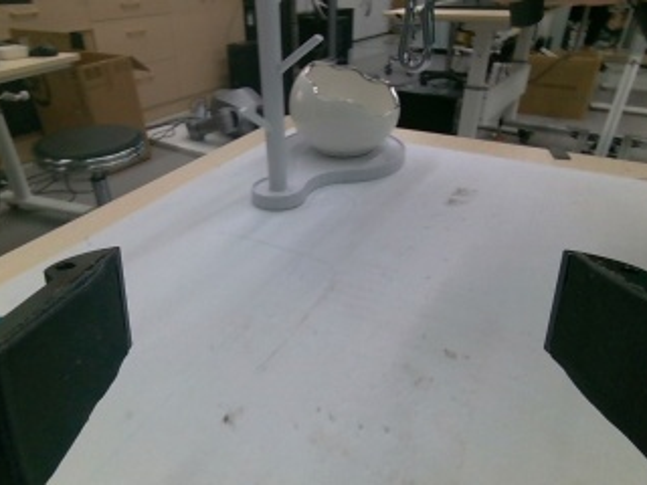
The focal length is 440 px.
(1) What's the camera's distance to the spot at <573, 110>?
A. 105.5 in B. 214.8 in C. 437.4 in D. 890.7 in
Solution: A. 105.5 in
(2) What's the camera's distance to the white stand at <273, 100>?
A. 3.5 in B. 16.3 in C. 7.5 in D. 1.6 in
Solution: B. 16.3 in
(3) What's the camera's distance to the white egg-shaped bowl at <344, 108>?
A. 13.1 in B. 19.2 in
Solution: B. 19.2 in
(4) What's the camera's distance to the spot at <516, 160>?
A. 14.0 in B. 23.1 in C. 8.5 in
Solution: B. 23.1 in
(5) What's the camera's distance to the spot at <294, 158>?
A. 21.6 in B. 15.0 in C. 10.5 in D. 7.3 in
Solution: A. 21.6 in
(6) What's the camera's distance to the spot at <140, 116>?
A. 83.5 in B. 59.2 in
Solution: A. 83.5 in
